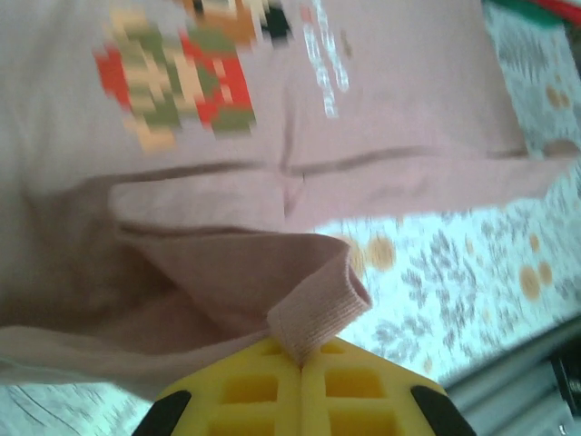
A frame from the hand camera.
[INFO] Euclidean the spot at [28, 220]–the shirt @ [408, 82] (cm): 35
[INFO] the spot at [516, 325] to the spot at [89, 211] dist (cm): 41
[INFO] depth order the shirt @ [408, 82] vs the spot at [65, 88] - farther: shirt @ [408, 82]
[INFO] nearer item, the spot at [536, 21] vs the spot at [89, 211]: spot at [89, 211]
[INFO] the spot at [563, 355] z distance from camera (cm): 39
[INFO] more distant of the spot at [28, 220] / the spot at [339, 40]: spot at [339, 40]
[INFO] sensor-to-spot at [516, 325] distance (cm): 37
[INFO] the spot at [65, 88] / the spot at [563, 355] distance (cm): 52
